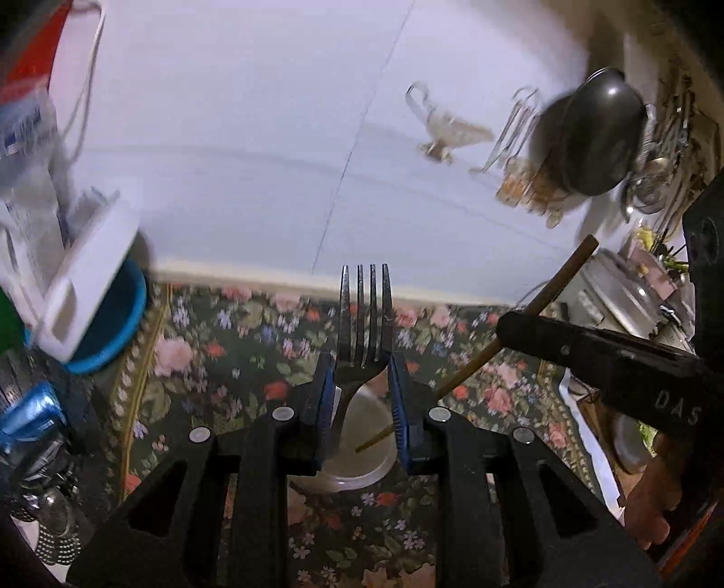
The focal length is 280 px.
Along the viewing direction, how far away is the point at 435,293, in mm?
469 mm
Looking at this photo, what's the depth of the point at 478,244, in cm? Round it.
41 cm
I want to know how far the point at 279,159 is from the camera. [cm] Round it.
27 cm
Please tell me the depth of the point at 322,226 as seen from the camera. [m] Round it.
0.34 m
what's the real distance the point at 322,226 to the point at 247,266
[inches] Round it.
5 in
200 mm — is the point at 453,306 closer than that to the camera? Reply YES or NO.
NO
